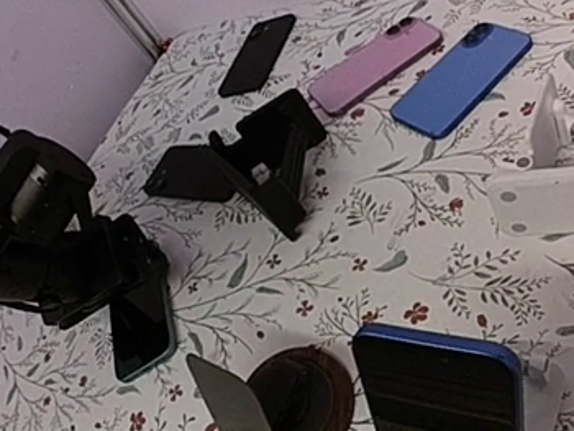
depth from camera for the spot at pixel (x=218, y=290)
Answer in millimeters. 491 millimeters
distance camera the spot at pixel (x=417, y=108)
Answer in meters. 0.489 meters
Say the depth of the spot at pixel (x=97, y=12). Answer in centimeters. 85.6 centimeters
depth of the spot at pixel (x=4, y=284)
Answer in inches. 14.5 inches
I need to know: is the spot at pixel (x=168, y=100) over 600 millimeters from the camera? Yes
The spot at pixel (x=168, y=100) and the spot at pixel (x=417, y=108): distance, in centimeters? 40.5 centimeters
